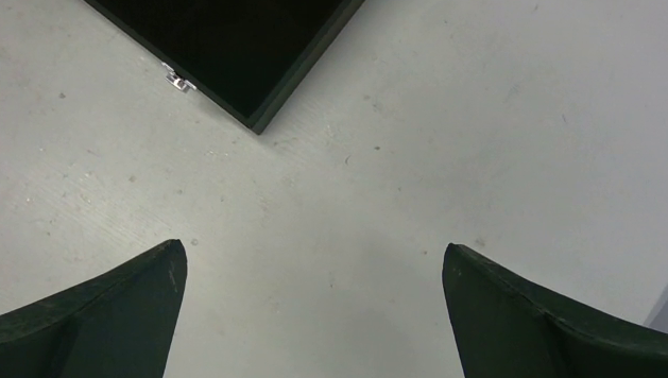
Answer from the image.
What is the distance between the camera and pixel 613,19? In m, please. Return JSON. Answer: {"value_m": 0.434}
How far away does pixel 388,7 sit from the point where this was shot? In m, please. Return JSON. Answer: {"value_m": 0.417}
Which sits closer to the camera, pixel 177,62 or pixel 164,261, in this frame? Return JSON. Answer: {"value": "pixel 164,261"}
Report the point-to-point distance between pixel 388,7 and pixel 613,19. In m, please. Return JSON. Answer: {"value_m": 0.213}
